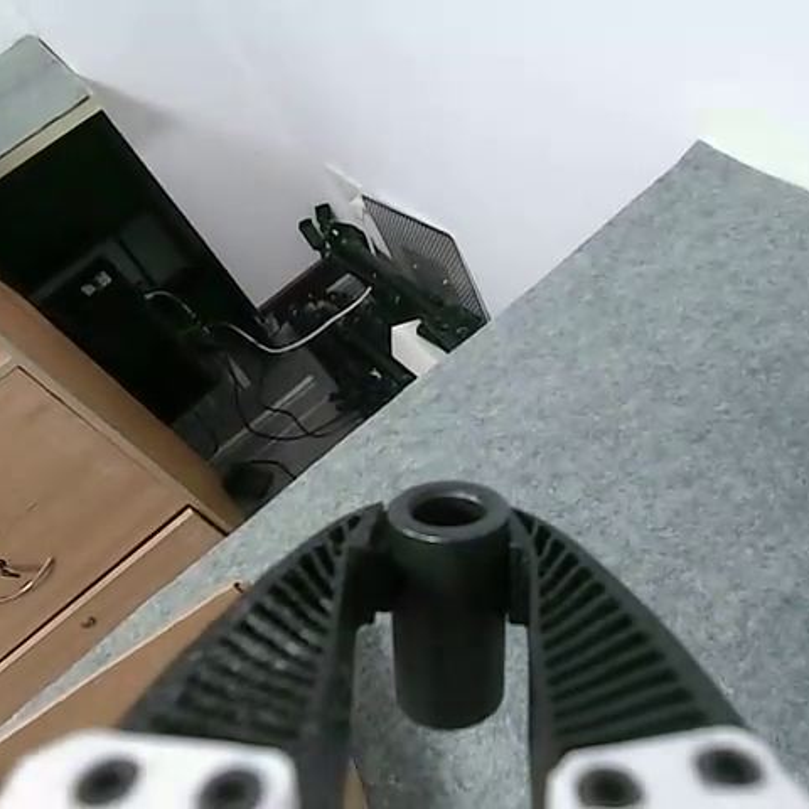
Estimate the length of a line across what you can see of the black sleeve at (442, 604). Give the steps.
Physical span ≈ 1.9 cm
Edge pixels: (392, 602), (510, 608)
Apparent span = sqrt((510 - 392)^2 + (608 - 602)^2) = 118 px
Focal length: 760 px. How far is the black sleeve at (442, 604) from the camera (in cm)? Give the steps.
Depth = focal length * physical span / apparent span = 760 * 1.9 / 118 = 12.2 cm
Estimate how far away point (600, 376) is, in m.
0.492
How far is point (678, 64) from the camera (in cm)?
52.1
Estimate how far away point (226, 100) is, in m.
1.279
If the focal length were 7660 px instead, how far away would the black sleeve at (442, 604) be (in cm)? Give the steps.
Depth = focal length * physical span / apparent span = 7660 * 1.9 / 118 = 123.3 cm
